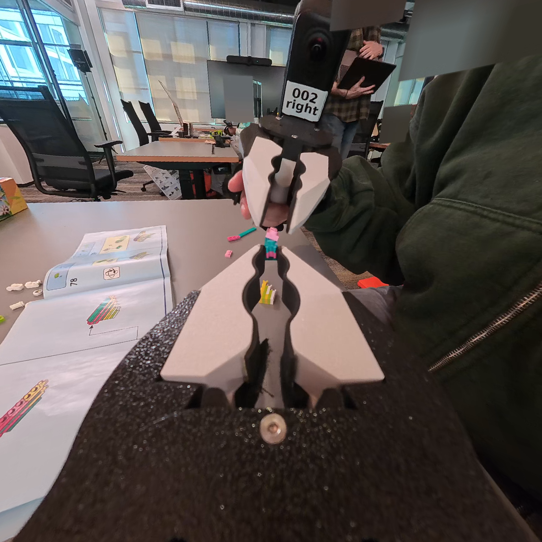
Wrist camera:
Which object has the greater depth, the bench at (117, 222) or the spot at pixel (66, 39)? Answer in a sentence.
For the bench at (117, 222) versus the spot at pixel (66, 39), the deeper object is the spot at pixel (66, 39).
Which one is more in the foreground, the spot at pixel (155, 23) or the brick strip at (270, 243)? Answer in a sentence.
Measured from the camera, the closer of the spot at pixel (155, 23) and the brick strip at (270, 243) is the brick strip at (270, 243).
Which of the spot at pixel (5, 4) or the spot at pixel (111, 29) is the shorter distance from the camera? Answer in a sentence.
Checking the spot at pixel (5, 4) against the spot at pixel (111, 29), the one with less depth is the spot at pixel (5, 4).
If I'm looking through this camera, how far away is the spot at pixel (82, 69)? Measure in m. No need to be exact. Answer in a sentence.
From the lens, the spot at pixel (82, 69) is about 4.1 metres away.
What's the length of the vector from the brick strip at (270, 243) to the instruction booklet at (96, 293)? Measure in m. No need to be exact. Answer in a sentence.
The real-world distance between the brick strip at (270, 243) and the instruction booklet at (96, 293) is approximately 0.2 metres.
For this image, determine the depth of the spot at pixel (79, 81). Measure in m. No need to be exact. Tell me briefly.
The depth of the spot at pixel (79, 81) is 4.8 metres.
